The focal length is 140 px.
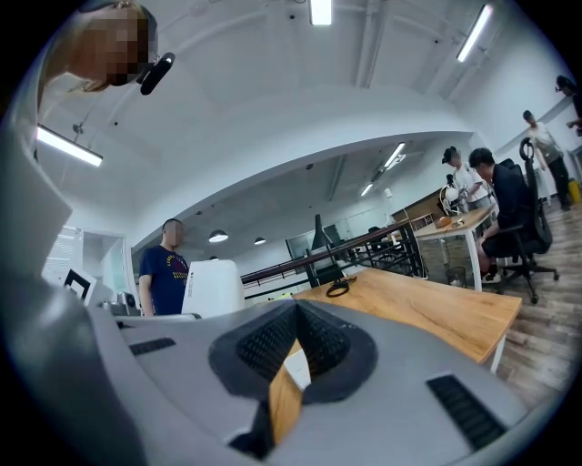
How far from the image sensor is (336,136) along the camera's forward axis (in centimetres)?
156.8

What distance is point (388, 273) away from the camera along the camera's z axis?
0.73 meters

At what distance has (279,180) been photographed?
4.36 meters

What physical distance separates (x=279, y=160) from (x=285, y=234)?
5.02 metres

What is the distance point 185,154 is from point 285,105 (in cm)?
191.4

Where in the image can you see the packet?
[211,288]

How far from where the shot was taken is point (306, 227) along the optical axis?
658.8 cm

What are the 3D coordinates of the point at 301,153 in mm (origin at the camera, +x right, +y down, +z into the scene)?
(97, -990, 1575)

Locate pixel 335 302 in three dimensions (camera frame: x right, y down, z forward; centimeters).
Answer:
(21.4, 36.2, 65.0)

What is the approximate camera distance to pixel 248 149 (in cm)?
169.7

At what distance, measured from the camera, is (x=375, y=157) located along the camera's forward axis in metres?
4.19

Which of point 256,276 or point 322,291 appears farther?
point 256,276

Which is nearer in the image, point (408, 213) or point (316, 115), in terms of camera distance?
point (316, 115)

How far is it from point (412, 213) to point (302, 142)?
20.162 ft

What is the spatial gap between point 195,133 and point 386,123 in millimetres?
3224

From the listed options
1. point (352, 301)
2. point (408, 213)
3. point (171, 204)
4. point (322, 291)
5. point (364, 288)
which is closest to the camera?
point (352, 301)

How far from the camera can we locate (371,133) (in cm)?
151.7

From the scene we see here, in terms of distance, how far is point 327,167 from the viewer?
14.264ft
